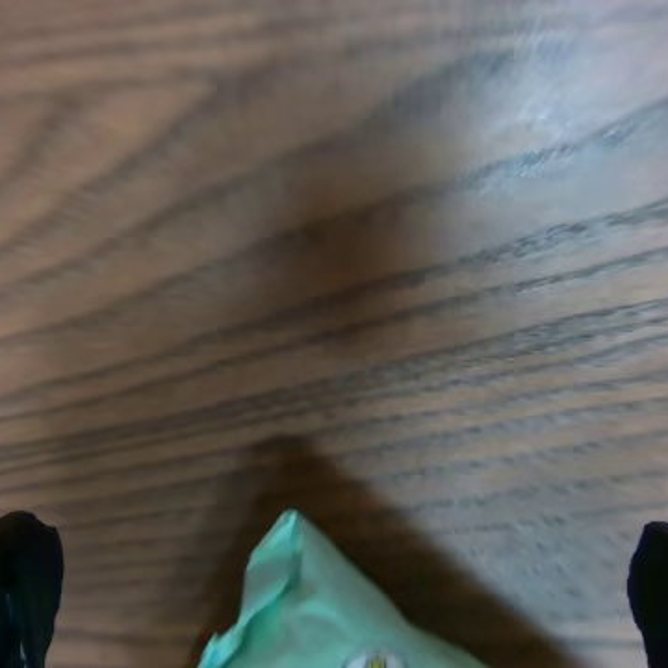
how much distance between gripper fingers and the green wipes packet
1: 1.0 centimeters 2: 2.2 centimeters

2

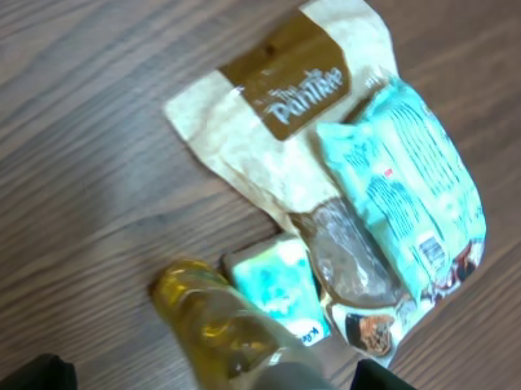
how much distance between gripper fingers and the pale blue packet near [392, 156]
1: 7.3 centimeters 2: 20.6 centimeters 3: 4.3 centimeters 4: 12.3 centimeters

2

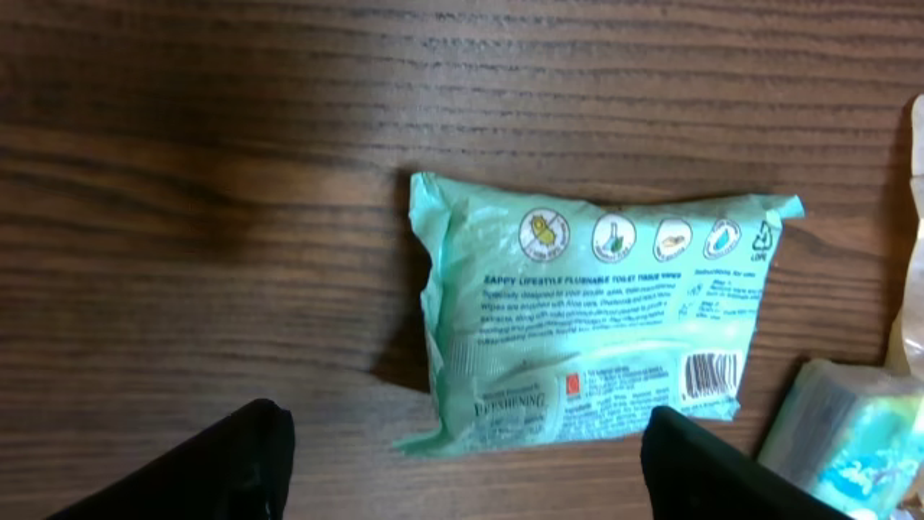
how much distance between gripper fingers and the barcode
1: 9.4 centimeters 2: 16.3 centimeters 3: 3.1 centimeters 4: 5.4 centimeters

1

